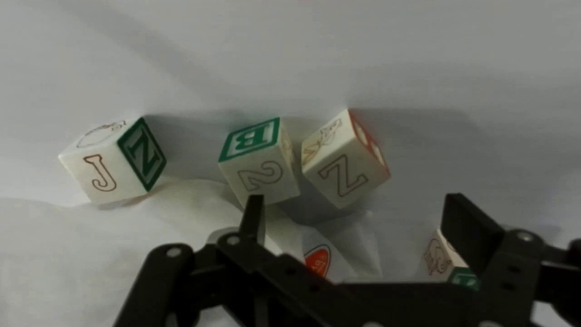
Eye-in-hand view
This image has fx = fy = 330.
The photo places the surface at <84, 25> at a depth of 147 millimetres.
The surface at <41, 32> sits 149 millimetres from the camera.
Looking at the surface at <2, 21> and the surface at <422, 256>, the camera sits closer to the surface at <2, 21>.
